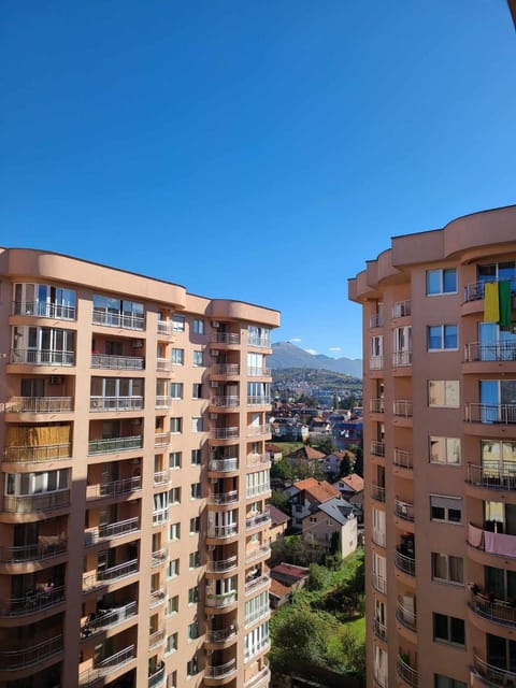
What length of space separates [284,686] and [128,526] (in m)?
20.3

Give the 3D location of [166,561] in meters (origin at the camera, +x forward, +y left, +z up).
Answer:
(21.98, 4.22, -10.00)

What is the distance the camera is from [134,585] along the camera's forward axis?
803 inches

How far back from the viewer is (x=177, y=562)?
23547mm

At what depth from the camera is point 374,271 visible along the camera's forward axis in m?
19.5

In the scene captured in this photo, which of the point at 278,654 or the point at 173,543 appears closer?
the point at 173,543

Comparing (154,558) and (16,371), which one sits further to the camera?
(154,558)

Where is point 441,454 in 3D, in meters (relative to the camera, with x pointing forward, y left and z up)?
(15.76, -6.04, -3.63)

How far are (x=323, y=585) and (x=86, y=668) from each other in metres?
35.3

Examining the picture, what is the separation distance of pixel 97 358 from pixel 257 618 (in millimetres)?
18358

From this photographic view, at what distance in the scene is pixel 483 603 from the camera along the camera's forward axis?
14.0m

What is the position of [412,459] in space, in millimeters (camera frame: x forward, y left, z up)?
(17031, -5491, -4114)

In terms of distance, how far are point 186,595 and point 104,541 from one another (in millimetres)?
7092

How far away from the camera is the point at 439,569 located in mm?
15430

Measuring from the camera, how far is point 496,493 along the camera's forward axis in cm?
1416

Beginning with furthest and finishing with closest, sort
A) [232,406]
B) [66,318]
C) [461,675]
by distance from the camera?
[232,406] → [66,318] → [461,675]

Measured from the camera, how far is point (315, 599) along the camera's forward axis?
1810 inches

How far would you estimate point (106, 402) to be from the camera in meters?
19.7

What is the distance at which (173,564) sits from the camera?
23.4 m

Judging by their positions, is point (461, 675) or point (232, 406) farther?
point (232, 406)

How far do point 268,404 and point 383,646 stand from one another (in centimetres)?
1427

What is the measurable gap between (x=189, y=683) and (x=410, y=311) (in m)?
21.1

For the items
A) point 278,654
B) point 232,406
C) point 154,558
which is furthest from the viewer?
point 278,654
